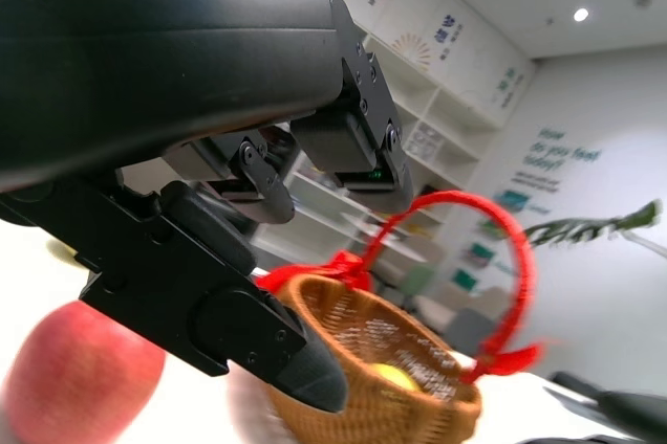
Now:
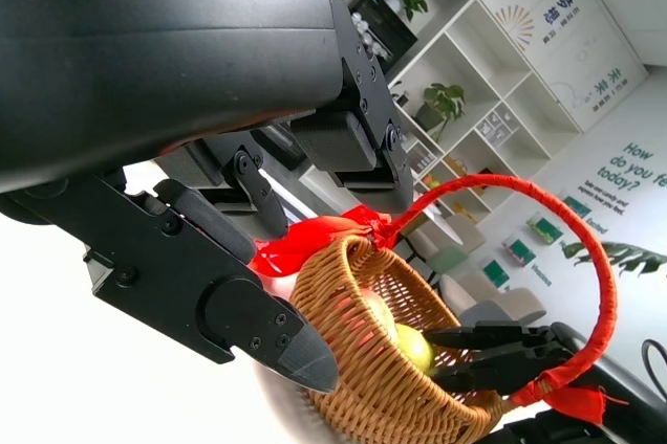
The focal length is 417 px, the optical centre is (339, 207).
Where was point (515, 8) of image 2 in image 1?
[408, 37]
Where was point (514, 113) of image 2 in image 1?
[435, 128]
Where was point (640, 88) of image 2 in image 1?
[535, 80]
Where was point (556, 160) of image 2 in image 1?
[485, 160]
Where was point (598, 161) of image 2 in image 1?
[520, 152]
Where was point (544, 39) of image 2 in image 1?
[441, 57]
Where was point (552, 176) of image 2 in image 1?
[486, 176]
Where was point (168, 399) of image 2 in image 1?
out of view
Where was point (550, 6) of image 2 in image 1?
[437, 29]
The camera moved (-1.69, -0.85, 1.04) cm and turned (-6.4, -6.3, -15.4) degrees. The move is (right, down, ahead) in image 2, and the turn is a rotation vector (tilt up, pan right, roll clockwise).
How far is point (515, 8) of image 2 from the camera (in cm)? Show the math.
In image 1: (408, 37)
Lens distortion: small
Corrected for the turn = (408, 37) rotated by (6.4, 6.3, 15.4) degrees = (514, 7)
Disparity in x = 514 - 515 = -1 px, too small to triangulate
Depth ~ 331.7 cm
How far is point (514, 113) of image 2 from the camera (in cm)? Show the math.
In image 1: (435, 128)
Lens distortion: small
Corrected for the turn = (435, 128) rotated by (6.4, 6.3, 15.4) degrees = (513, 112)
Disparity in x = 513 - 514 = -1 px, too small to triangulate
Depth ~ 385.7 cm
